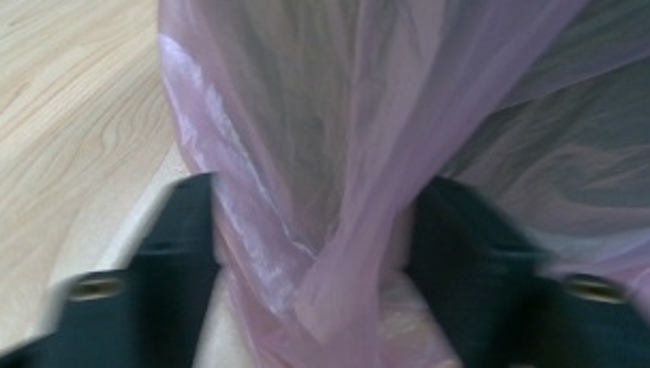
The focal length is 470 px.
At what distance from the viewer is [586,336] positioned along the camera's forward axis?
6.4cm

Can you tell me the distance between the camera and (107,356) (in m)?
0.055

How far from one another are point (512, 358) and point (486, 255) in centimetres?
2.1

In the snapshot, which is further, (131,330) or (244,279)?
(244,279)

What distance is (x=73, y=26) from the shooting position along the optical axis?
0.956 feet

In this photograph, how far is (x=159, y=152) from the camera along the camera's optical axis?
0.713ft

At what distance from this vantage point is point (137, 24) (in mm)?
294

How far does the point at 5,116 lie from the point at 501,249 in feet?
0.835

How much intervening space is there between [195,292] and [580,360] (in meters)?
0.059

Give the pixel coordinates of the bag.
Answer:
(306, 110)

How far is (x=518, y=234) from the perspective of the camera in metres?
0.083

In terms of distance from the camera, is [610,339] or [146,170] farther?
[146,170]

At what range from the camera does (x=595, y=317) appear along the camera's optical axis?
68 mm

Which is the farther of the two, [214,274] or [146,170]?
[146,170]

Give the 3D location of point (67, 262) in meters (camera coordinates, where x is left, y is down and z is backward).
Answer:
(0.103, 0.031, -0.174)

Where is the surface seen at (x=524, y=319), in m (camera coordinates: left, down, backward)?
(-0.033, 0.023, -0.080)

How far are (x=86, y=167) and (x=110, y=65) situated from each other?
0.084 m

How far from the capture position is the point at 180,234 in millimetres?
77
